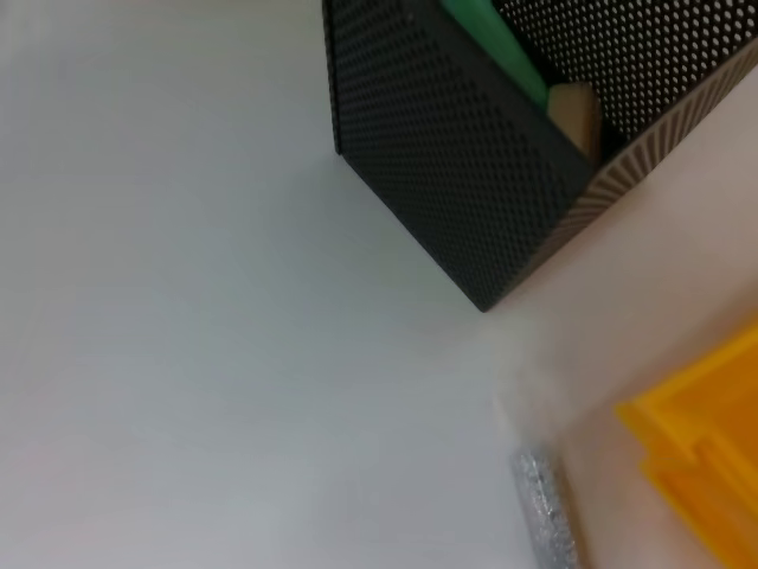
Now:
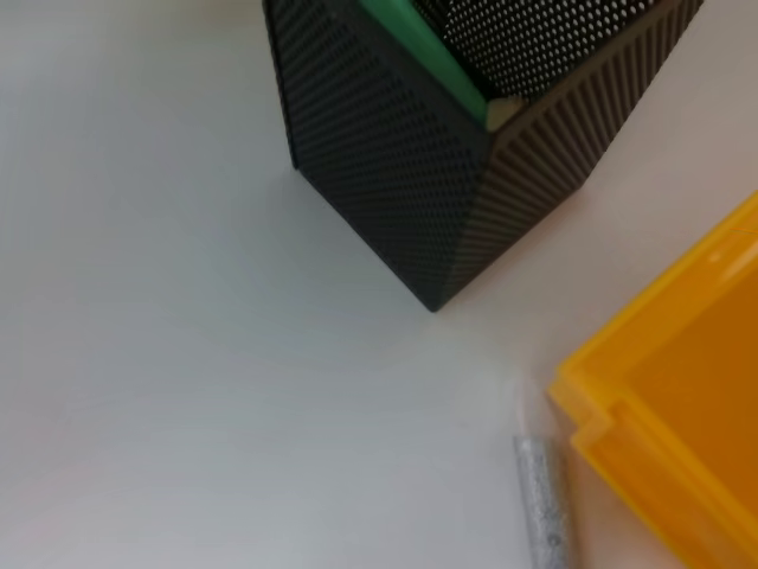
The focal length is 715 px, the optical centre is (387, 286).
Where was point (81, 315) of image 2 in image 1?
[115, 310]
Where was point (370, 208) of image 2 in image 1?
[424, 206]
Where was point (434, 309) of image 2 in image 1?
[484, 309]
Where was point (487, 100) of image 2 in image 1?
[549, 85]
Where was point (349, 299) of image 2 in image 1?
[396, 297]
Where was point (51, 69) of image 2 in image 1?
[76, 39]
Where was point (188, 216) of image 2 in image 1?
[226, 204]
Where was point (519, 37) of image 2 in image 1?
[589, 16]
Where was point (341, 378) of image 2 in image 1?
[387, 382]
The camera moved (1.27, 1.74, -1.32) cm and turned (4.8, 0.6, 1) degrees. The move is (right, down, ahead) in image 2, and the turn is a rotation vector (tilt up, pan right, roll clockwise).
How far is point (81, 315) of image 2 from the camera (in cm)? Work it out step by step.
Same point in image 1: (115, 310)
Lens distortion: small
With the camera's turn undone = (115, 310) rotated by (-4.8, -0.6, -1) degrees = (106, 375)
Disparity in y = 375 - 315 = 60 px
Pixels from centre = 375 - 286 = 89 px
Depth = (focal length * move down - pixels from centre * move ahead) / disparity = (715 * 1.74 - 89 * (-1.32)) / 60 = (1244.1 - (-117.48)) / 60 = 1361.58 / 60 = 22.7 cm
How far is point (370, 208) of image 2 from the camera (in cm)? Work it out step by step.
Same point in image 1: (424, 206)
Lens distortion: small
With the camera's turn undone = (424, 206) rotated by (-4.8, -0.6, -1) degrees = (415, 266)
Disparity in y = 266 - 208 = 58 px
Pixels from centre = 266 - 286 = -20 px
Depth = (focal length * move down - pixels from centre * move ahead) / disparity = (715 * 1.74 - (-20) * (-1.32)) / 58 = (1244.1 - 26.4) / 58 = 1217.7 / 58 = 21.0 cm
